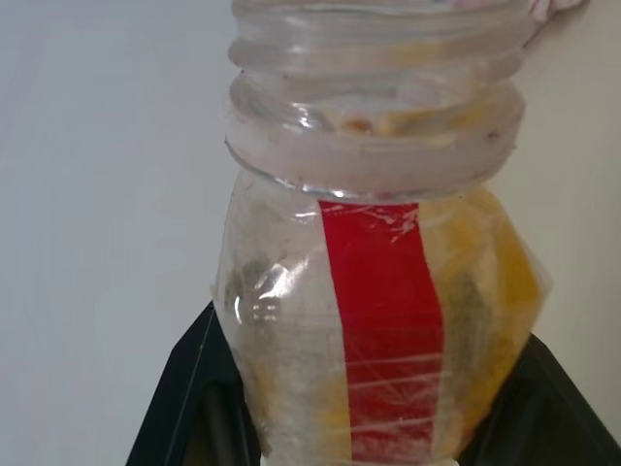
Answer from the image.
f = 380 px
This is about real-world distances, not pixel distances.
How far is point column 305, row 435 from point column 184, row 342? No need to be exact.

approximately 1 inch

Camera distance of point column 184, row 342? No need to be exact.

approximately 3 inches

